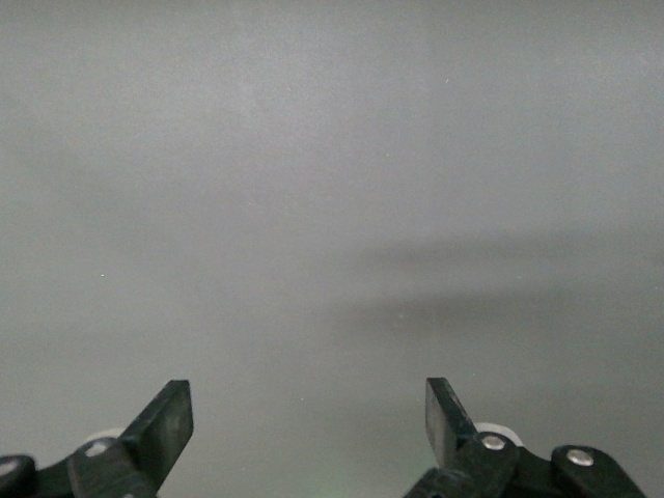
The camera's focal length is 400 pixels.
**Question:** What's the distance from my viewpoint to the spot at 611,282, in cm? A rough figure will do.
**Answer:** ~51 centimeters

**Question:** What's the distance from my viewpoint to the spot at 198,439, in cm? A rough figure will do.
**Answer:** ~59 centimeters

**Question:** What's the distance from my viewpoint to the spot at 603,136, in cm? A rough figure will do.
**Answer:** ~47 centimeters

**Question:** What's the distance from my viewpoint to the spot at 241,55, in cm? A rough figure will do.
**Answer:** ~46 centimeters

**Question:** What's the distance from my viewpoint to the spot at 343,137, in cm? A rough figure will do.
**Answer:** ~48 centimeters

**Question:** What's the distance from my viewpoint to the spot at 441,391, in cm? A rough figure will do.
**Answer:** ~13 centimeters

